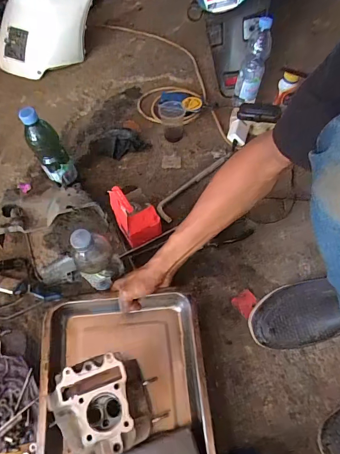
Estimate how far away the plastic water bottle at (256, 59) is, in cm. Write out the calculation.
Edges: (268, 16), (242, 103)
True size: about 24.6 cm
Size in pixels = sqrt((268 - 242)^2 + (103 - 16)^2) = 91 px
Focal length: about 330 px
Distance = focal length * true size / size in pixels = 330 * 24.6 / 91 = 89.2 cm
